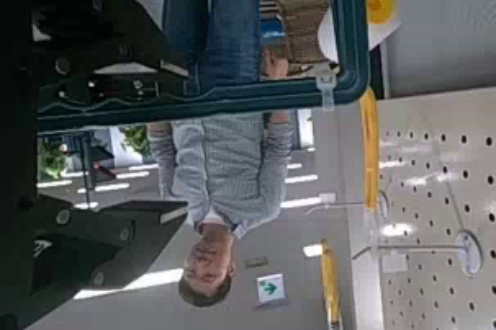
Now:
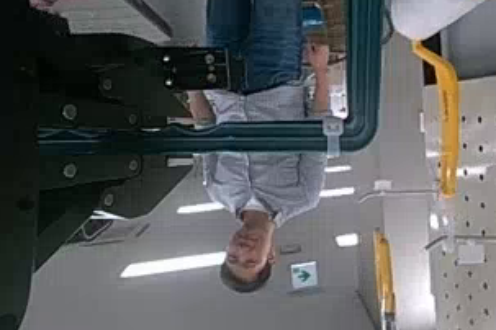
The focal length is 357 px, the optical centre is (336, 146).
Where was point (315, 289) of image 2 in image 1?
[281, 302]
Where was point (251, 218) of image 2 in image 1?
[209, 231]
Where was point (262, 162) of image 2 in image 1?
[221, 175]
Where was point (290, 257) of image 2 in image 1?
[257, 270]
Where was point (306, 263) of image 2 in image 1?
[273, 276]
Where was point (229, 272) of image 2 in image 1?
[188, 286]
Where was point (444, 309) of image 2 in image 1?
[390, 315]
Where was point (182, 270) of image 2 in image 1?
[141, 289]
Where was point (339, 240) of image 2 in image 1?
[306, 252]
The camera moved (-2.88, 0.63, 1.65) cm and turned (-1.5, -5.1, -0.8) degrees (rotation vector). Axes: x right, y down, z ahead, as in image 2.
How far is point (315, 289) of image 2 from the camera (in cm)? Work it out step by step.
Same point in image 1: (281, 302)
Lens distortion: small
With the camera's turn undone = (281, 302) rotated by (1.5, 5.1, 0.8) degrees = (312, 289)
Disparity in x = 312 − 315 = -3 px, too small to triangulate
Depth by eye ≈ 313.9 cm
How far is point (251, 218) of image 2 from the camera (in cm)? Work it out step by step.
Same point in image 1: (209, 231)
Lens distortion: small
With the camera's turn undone = (209, 231) rotated by (1.5, 5.1, 0.8) degrees = (243, 218)
Disparity in x = 243 − 251 = -8 px, too small to triangulate
Depth by eye ≈ 117.9 cm
